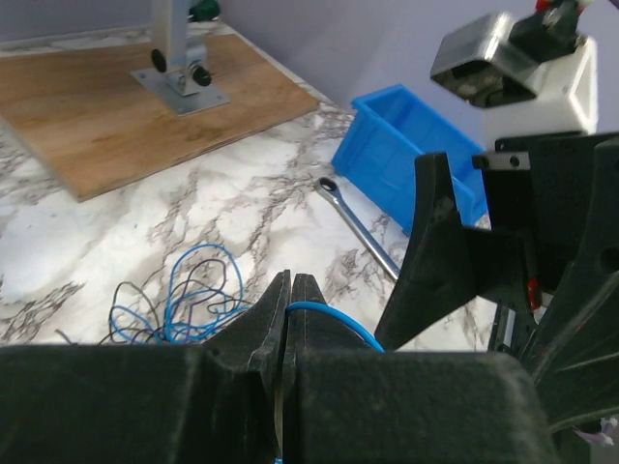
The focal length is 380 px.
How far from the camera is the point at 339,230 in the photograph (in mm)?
503

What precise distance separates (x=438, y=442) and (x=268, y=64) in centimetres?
74.1

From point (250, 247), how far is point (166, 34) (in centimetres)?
26.8

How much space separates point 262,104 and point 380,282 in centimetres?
33.5

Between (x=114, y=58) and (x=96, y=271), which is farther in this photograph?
(x=114, y=58)

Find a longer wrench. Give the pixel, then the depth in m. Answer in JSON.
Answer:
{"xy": [359, 227], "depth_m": 0.512}

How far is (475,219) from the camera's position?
21.86 inches

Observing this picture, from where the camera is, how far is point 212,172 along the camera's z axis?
0.474 meters

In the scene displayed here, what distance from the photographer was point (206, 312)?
0.356 m

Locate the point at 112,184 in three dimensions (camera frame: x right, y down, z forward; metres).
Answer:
(-0.208, -0.055, 0.392)

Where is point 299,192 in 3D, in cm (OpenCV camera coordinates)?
(-1.7, -6.0, 51.7)

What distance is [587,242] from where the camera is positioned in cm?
13.8

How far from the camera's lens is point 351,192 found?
564 millimetres

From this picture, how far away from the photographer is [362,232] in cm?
50.9

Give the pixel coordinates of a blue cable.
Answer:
[332, 309]

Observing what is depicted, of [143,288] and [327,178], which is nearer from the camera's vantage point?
[143,288]

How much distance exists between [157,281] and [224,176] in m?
0.176

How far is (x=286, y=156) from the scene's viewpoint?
55.8 cm
